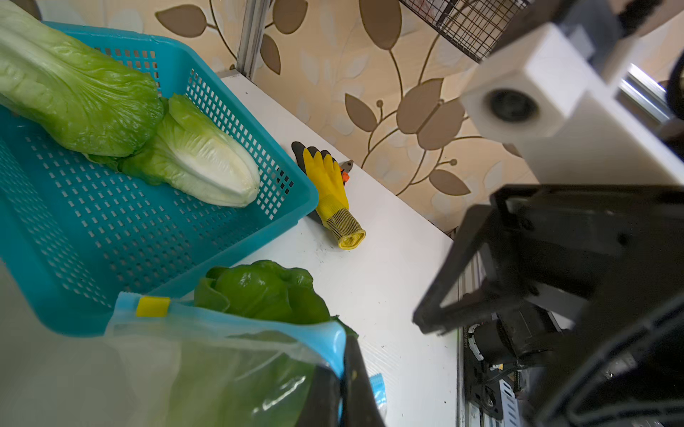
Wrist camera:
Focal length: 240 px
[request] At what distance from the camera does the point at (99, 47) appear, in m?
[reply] 0.319 m
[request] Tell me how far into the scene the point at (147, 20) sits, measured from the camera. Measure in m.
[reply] 0.396 m
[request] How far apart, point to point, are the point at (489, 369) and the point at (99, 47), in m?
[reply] 0.761 m
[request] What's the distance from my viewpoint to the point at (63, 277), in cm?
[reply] 18.4 cm
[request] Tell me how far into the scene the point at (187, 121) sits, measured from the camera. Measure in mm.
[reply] 318 mm
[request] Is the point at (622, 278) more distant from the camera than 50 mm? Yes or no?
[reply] yes
